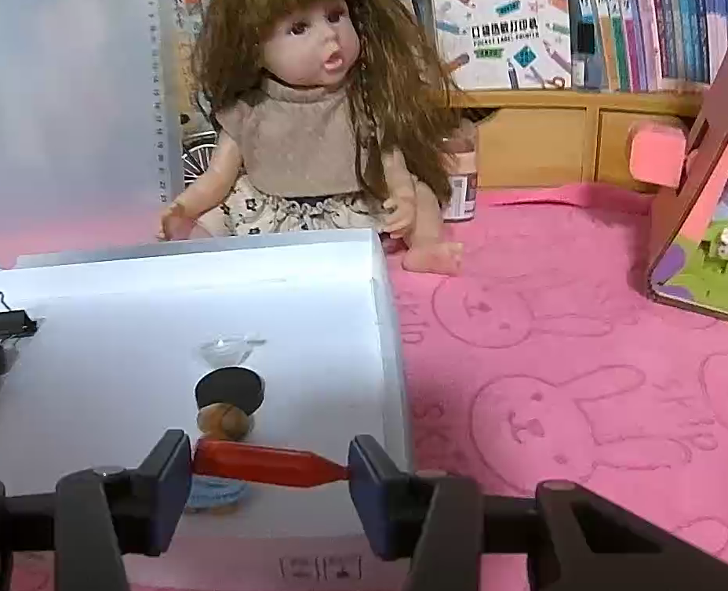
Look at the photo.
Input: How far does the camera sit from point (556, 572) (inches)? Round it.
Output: ~3 in
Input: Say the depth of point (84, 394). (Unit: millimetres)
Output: ~274 mm
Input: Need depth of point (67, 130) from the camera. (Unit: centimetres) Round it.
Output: ~39 cm
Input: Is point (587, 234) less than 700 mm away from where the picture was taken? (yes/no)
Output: Yes
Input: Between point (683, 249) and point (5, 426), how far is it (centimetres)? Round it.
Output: ~39 cm
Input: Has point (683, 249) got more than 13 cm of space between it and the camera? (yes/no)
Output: Yes
